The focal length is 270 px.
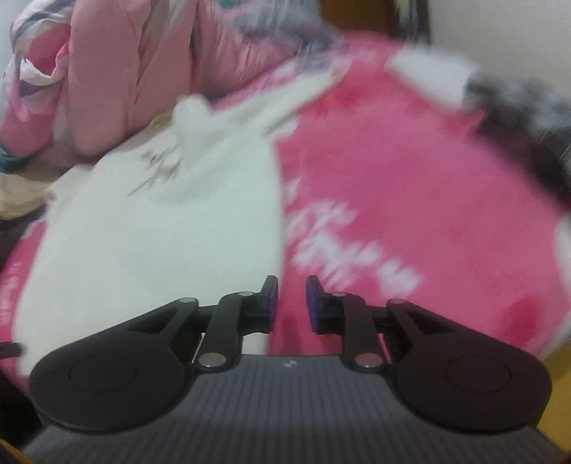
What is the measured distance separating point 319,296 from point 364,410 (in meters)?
0.060

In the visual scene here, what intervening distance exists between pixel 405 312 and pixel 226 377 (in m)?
0.061

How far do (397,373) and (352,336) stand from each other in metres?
0.019

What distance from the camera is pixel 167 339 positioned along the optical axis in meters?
0.063

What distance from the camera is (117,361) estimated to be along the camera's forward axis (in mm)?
50

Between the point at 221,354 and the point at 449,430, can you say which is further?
the point at 221,354

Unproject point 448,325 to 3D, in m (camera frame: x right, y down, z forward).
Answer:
(0.050, 0.029, 0.070)

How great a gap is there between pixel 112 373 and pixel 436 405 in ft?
0.243

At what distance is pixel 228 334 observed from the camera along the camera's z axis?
0.071 m

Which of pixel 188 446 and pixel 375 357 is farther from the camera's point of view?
pixel 375 357

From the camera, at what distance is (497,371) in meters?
0.045

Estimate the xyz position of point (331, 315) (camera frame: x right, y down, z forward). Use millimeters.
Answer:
(14, 29, 91)

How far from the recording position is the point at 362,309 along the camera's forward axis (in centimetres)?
8.5

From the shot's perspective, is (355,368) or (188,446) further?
(355,368)

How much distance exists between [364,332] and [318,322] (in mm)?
24

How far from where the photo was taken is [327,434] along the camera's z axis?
0.128 ft

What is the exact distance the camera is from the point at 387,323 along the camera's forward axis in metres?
0.082

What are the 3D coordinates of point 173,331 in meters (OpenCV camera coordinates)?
(-0.034, 0.028, 0.067)

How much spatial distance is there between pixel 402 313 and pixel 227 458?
69mm

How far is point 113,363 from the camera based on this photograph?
0.161 feet

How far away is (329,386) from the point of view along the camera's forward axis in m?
0.051
